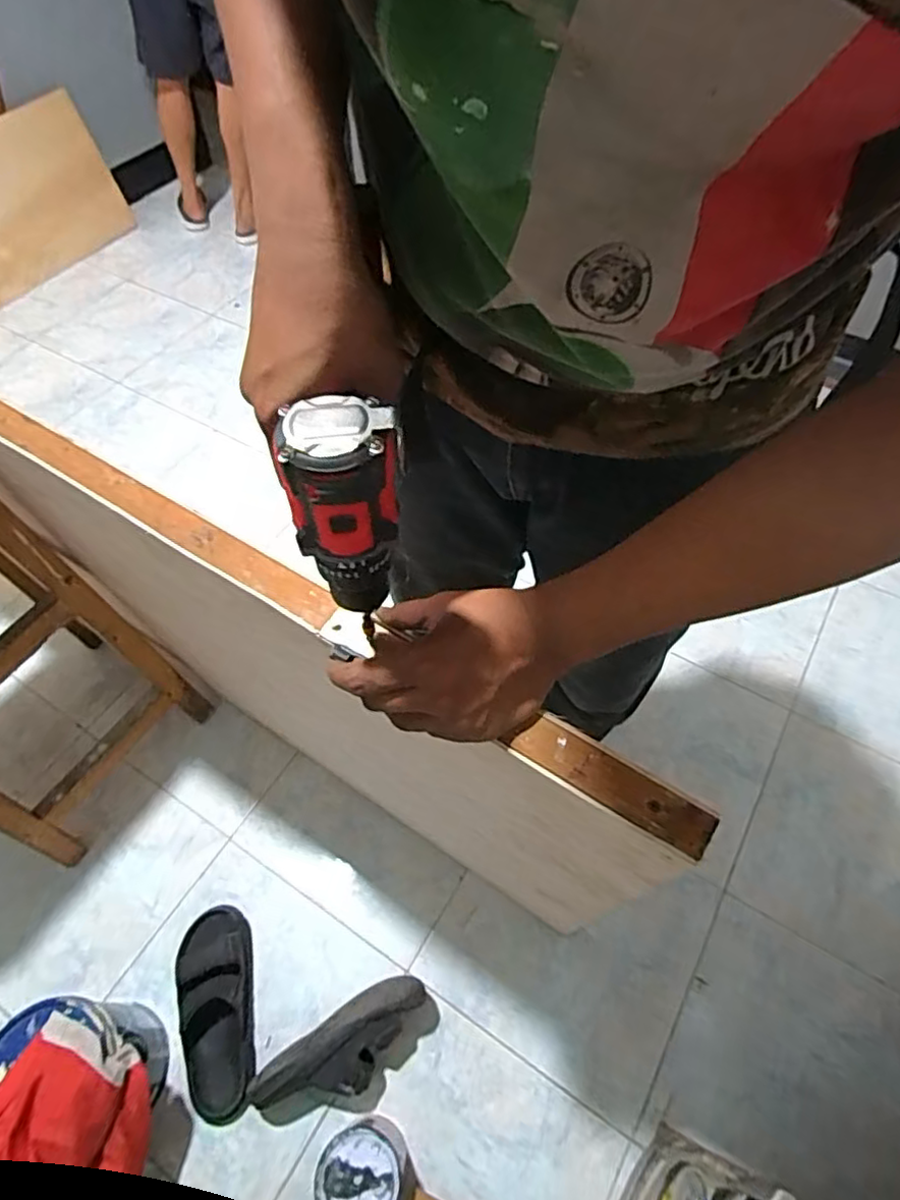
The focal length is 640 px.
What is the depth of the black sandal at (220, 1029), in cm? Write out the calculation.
Opposite edges: (214, 907), (217, 1125)
Real size ~ 34.5 cm
Size in pixels = sqrt((217 - 214)**2 + (1125 - 907)**2) = 218 px
Distance from the camera = focal length * real size / size in pixels = 640 * 34.5 / 218 = 101.3 cm
